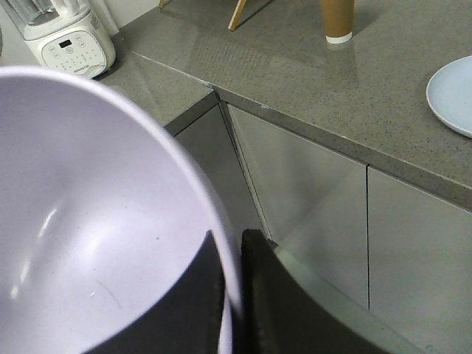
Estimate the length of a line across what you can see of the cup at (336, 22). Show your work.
Real size ≈ 6.3 cm
Edges: (324, 22), (352, 22)
Size in the image = 352 − 324 = 28 px
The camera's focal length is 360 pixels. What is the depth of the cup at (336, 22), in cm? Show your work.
Distance from the camera = focal length × real size / size in the image = 360 × 6.3 / 28 = 81.0 cm
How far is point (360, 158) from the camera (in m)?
0.648
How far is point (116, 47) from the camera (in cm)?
119.8
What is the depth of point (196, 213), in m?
0.140
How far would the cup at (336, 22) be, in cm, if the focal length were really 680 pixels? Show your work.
Distance from the camera = focal length × real size / size in the image = 680 × 6.3 / 28 = 153.0 cm
